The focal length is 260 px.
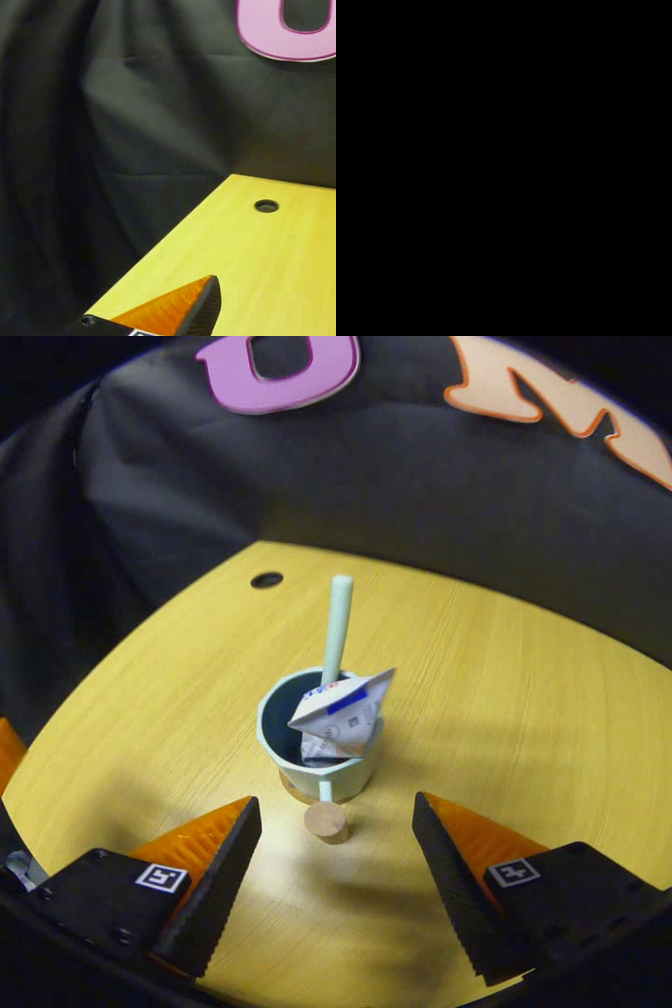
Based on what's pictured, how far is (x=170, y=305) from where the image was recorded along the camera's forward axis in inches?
4.46

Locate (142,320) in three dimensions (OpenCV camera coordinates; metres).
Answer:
(-0.021, 0.075, 0.100)

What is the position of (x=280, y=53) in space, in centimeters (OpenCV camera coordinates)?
(20.6, -27.4, 45.2)

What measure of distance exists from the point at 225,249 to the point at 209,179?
0.29 metres

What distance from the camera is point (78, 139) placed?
2.278 feet

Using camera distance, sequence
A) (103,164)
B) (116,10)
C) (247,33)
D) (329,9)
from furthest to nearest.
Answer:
(103,164) → (116,10) → (247,33) → (329,9)

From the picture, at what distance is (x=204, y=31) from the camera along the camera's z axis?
51.1 centimetres

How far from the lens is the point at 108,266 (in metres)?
0.81

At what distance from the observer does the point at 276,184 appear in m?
0.57

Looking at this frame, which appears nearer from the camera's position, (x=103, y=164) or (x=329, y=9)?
(x=329, y=9)

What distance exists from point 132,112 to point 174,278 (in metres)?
0.45

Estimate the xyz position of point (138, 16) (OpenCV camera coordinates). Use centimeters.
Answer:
(-12.4, -41.7, 56.2)

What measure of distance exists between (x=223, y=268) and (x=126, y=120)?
464 millimetres

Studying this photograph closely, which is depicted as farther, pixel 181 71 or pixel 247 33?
pixel 181 71

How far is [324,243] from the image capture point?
0.36 meters

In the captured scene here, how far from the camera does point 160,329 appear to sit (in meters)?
0.09

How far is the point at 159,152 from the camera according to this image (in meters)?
0.67

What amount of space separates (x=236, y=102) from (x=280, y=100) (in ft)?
0.32

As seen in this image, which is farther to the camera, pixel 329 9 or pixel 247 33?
pixel 247 33

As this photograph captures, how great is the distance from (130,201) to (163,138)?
0.25m

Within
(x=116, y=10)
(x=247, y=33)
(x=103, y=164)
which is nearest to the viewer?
(x=247, y=33)

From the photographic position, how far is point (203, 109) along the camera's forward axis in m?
0.59

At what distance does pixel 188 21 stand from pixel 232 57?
15.2 centimetres
